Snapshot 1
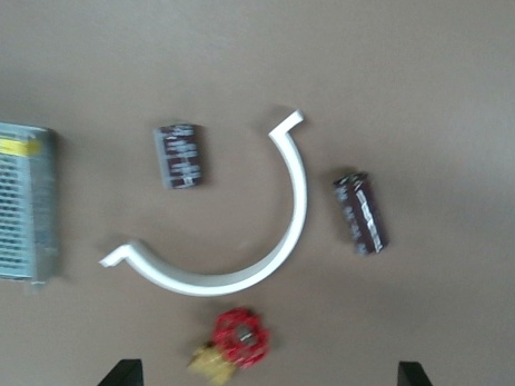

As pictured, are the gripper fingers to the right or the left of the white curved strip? Right
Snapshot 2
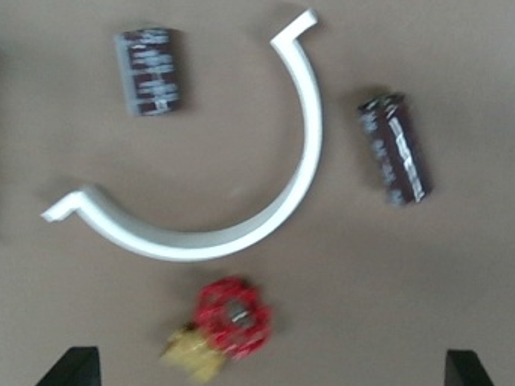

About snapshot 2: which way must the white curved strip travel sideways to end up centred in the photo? Right
